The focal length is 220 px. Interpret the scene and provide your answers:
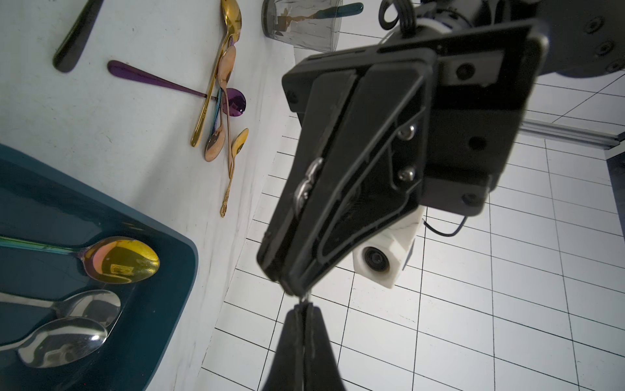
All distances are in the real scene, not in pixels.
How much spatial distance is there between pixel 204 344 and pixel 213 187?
33.9 cm

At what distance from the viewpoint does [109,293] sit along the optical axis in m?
0.213

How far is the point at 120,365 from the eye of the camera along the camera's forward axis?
22.5 cm

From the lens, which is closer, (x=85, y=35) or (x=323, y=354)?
(x=323, y=354)

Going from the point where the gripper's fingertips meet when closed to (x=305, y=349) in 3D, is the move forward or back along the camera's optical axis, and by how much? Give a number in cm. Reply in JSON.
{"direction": "back", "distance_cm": 2.5}

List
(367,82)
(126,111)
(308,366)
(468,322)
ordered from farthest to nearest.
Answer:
(468,322) > (126,111) > (367,82) > (308,366)

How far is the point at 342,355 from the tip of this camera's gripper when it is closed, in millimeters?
516

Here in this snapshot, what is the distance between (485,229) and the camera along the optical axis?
1.985ft

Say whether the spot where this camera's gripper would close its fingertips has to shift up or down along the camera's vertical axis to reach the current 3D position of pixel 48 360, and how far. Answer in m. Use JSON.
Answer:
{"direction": "down", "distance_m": 0.070}

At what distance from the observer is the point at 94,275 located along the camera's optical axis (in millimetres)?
193

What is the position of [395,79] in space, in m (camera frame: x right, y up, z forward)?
(0.036, 0.042, 0.085)

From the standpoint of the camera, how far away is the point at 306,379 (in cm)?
6.1

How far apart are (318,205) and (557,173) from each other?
3.167 ft

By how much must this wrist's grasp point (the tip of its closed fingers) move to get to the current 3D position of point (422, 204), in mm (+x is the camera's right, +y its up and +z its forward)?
(68, 46, 32)

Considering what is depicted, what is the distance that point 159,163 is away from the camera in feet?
0.843

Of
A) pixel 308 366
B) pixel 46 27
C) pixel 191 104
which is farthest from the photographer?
pixel 191 104

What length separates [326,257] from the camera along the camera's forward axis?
86mm

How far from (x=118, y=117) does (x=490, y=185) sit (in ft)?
0.930

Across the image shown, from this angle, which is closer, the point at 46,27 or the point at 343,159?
the point at 343,159

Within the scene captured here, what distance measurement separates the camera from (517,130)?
9.0 centimetres

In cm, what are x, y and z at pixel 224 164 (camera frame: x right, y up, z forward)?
(-14.2, 5.2, 39.5)

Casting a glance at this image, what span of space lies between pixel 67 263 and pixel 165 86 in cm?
18.0

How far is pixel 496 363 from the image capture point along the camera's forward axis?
0.498m

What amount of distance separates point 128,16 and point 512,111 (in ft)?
0.922

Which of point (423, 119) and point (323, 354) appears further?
point (423, 119)

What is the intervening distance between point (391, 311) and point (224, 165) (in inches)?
19.49

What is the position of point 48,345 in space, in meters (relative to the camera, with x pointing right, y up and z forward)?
(-0.198, -0.109, 0.169)
